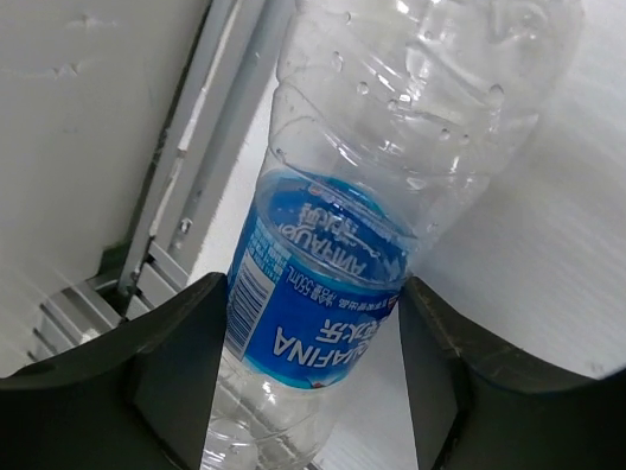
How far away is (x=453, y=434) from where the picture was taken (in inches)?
3.24

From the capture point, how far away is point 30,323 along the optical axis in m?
0.321

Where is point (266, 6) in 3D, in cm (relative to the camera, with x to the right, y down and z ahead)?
(-1.9, -9.2, 18.8)

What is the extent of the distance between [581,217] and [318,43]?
0.105 m

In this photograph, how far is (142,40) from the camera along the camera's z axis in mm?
229

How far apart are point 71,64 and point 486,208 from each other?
185mm

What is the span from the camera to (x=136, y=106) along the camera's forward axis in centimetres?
25.6

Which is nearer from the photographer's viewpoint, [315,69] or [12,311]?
[315,69]

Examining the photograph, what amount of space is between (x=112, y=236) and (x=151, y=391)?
261mm

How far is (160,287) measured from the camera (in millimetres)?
270

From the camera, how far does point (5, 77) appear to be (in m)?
0.188

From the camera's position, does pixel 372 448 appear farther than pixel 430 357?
Yes

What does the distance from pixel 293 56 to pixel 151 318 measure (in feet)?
0.370

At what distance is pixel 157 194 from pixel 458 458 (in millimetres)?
242

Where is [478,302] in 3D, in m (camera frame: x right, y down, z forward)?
(0.059, 0.024, 0.163)

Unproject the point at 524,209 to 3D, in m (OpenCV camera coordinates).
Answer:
(0.068, -0.008, 0.146)

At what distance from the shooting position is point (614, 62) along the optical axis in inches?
4.85

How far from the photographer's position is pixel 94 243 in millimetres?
314

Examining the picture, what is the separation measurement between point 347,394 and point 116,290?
0.203 meters

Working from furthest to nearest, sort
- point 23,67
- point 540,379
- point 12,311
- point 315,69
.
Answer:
point 12,311 → point 23,67 → point 315,69 → point 540,379

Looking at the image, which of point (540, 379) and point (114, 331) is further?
point (114, 331)

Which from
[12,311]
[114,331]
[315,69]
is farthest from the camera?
[12,311]

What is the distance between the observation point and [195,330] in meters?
0.113
